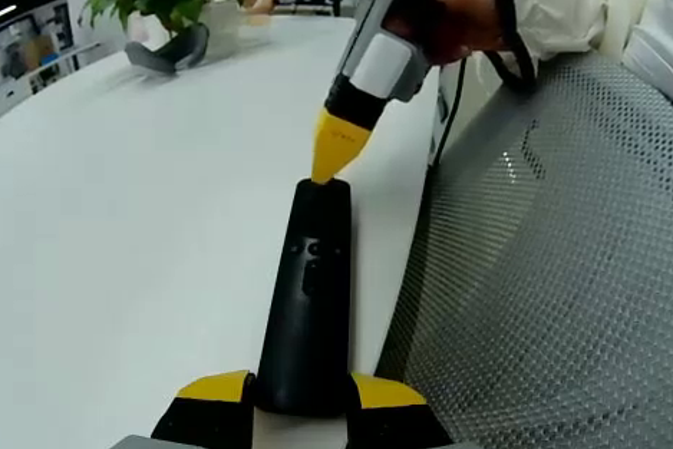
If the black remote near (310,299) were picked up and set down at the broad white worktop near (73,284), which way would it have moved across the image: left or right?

left

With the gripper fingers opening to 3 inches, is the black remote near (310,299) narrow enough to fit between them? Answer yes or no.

yes

